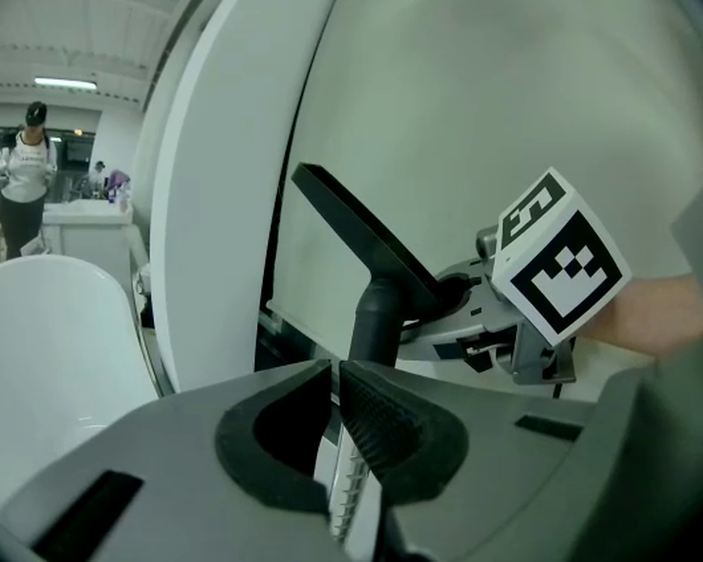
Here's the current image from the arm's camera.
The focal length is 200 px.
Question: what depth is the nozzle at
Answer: 14.9 cm.

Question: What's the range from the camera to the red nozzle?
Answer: This photo doesn't show any red nozzle.

